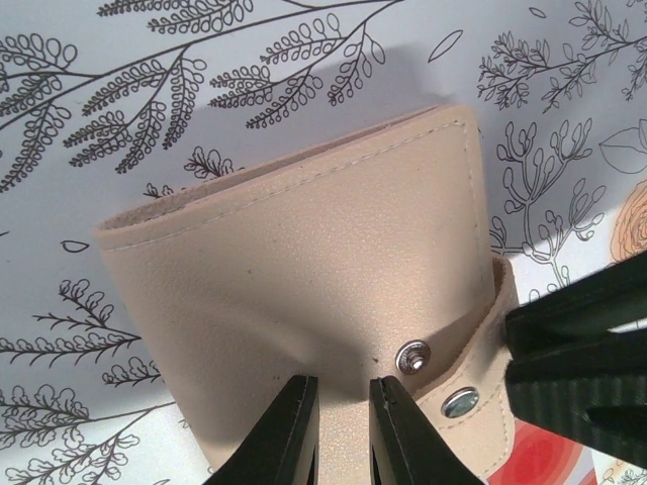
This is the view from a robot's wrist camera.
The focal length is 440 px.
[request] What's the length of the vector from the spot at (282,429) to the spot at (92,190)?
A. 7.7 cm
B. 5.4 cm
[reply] B. 5.4 cm
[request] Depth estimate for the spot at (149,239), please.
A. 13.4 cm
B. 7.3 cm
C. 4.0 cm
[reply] B. 7.3 cm
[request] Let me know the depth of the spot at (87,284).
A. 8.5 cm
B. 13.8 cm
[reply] A. 8.5 cm
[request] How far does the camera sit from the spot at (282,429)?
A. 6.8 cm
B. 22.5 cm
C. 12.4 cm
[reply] A. 6.8 cm
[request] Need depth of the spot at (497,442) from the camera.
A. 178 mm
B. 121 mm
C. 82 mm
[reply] B. 121 mm
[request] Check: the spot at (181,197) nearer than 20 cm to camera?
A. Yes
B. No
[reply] A. Yes
